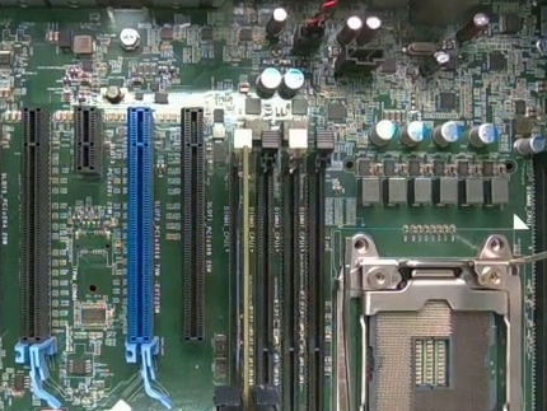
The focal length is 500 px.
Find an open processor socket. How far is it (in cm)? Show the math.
Position in the image: (429, 358)
Edges: (359, 359), (522, 356)
Span in pixels = √((522 − 359)² + (359 − 356)²) = 163 px
Physical span ≈ 6.8 cm
Depth = focal length × physical span ÷ span in pixels = 500 × 6.8 ÷ 163 = 20.9 cm
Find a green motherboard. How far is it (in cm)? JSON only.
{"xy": [98, 84], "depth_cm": 20.1}
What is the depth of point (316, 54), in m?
0.204
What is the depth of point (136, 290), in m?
0.193
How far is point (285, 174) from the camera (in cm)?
20.0
